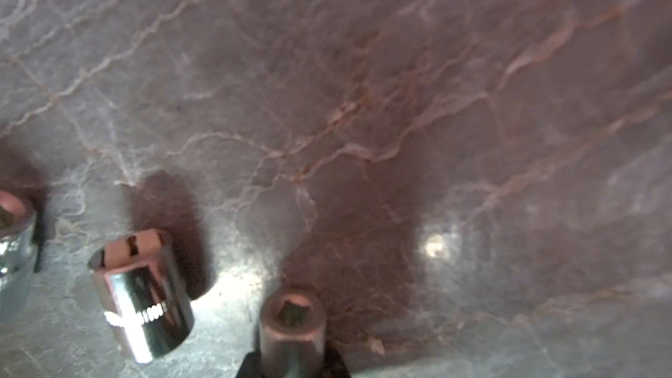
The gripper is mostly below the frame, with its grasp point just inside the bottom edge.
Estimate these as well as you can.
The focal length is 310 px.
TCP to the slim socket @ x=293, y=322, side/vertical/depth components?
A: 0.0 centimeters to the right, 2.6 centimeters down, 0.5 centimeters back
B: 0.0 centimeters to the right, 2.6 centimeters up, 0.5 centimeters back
B

